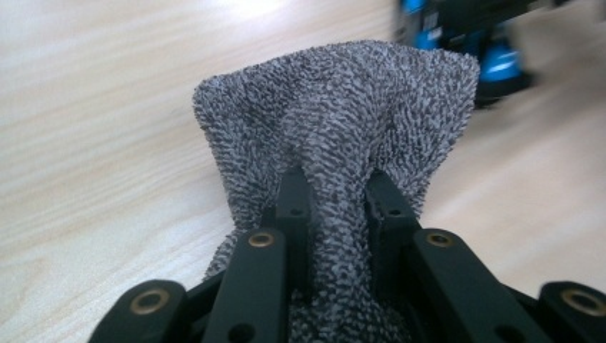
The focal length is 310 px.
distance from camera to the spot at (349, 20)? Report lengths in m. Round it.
It's about 0.21 m away.
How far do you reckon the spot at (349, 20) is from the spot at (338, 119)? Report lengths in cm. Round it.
Roughly 15 cm in a straight line.
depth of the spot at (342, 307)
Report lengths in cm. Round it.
Depth: 8 cm.
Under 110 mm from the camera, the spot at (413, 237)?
yes
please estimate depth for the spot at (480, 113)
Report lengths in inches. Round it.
The camera is 7 in from the spot at (480, 113).
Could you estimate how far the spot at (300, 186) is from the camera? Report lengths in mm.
Estimated at 85 mm.
